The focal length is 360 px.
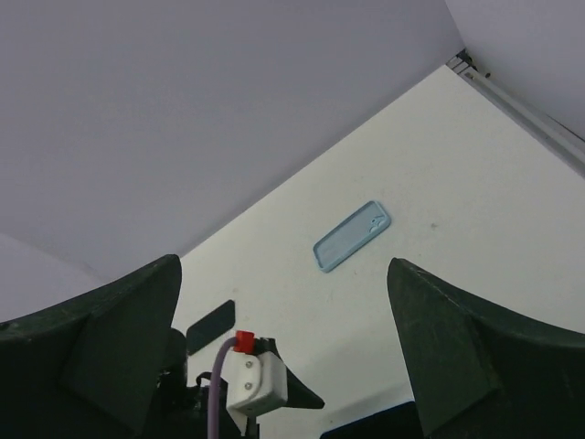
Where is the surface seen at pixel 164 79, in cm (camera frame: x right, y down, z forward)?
(-26.7, -29.3, 75.3)

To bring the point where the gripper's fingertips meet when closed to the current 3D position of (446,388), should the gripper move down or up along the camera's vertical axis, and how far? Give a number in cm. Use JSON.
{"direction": "down", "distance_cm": 2.6}

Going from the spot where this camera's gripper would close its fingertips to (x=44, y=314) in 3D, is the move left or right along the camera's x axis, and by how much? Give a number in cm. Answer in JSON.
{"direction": "left", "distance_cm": 5.5}

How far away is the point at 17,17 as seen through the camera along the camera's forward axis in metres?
0.655

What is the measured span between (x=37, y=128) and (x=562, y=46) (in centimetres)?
97.1

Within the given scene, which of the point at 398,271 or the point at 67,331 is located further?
the point at 398,271

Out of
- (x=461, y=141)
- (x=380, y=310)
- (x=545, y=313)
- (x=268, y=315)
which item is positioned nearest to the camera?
(x=545, y=313)

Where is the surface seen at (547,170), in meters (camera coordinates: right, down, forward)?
(0.339, -0.063, 0.471)

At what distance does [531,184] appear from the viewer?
0.474 meters

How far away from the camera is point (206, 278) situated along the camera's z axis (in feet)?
2.990

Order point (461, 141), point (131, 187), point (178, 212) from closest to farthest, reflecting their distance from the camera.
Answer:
point (461, 141) < point (131, 187) < point (178, 212)

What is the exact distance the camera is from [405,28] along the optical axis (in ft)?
2.383

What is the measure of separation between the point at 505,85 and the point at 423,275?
66.4 cm

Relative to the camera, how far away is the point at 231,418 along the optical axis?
0.304 metres

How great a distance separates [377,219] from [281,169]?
0.376 m

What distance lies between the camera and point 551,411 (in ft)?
0.198

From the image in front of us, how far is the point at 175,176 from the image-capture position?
3.016 feet

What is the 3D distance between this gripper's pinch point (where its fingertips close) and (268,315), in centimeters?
55.2

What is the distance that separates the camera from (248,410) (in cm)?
29.7

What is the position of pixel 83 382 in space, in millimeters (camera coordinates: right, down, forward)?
(-45, 36, 78)

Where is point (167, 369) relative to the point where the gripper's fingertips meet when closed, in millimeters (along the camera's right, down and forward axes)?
(-101, 109, 153)

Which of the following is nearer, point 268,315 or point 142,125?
point 268,315

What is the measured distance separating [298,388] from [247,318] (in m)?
0.314

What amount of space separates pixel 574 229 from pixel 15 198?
116.0 centimetres

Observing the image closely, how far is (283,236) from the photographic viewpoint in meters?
0.788

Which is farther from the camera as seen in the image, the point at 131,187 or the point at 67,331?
the point at 131,187

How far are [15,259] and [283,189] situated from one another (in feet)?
2.529
